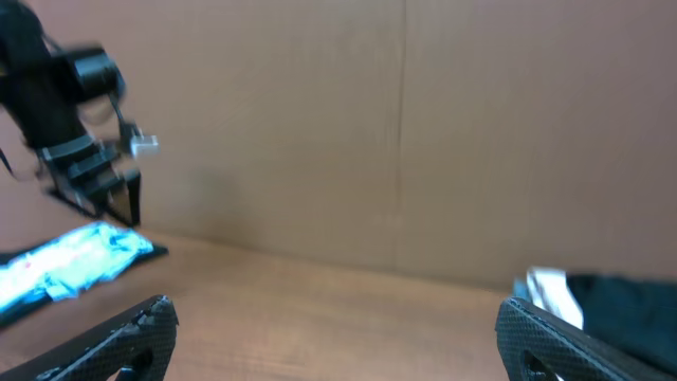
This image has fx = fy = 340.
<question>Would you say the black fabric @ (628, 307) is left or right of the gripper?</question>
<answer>Right, I think.</answer>
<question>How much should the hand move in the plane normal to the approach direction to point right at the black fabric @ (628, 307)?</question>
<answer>You'd move 31.5 centimeters right and 19.7 centimeters down.</answer>
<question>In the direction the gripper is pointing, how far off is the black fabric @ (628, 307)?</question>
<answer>I'd say 21.1 centimeters.</answer>
